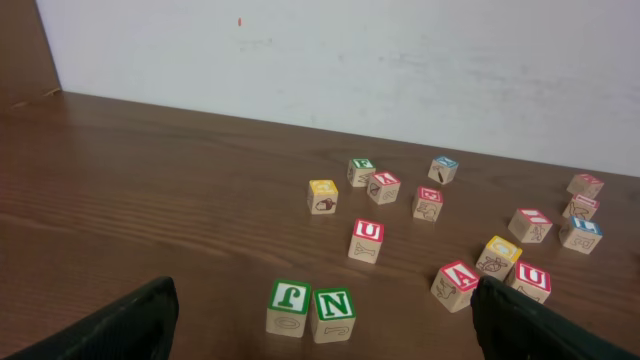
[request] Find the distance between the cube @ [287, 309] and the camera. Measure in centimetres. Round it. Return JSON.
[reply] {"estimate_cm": 24}
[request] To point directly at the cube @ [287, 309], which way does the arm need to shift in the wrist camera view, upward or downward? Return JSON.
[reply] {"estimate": "down"}
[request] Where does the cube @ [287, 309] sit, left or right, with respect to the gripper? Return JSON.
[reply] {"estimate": "left"}
